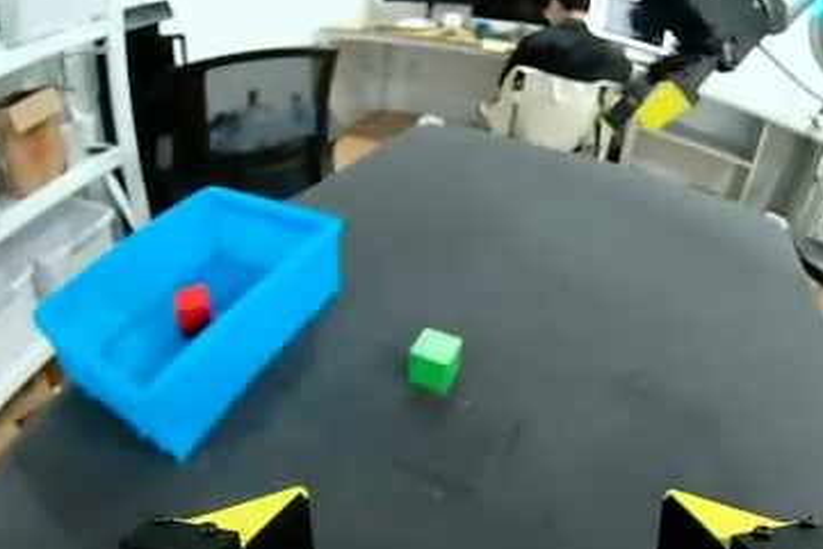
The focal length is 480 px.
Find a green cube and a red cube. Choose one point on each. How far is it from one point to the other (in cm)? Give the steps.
Green cube: at (436, 349), depth ≈ 34.2 cm
Red cube: at (194, 299), depth ≈ 33.9 cm
Gap in the image plane ≈ 20.4 cm
Depth gap = 34.2 - 33.9 = 0.3 cm
Total distance = √(gap in the image plane² + depth gap²) = √(20.4² + 0.3²) = 20.4 cm
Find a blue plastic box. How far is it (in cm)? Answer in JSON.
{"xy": [265, 258], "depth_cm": 42.5}
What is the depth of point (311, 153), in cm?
117.7
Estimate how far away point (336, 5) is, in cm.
232.0
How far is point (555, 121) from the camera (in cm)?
192.1
